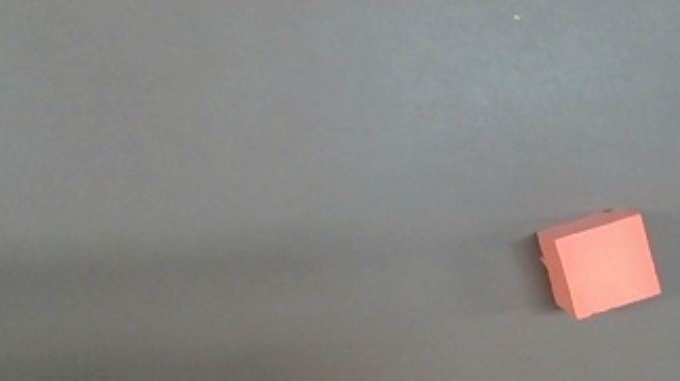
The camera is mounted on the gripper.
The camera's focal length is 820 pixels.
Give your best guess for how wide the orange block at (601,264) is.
2.8 inches
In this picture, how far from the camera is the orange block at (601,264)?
22.1 inches
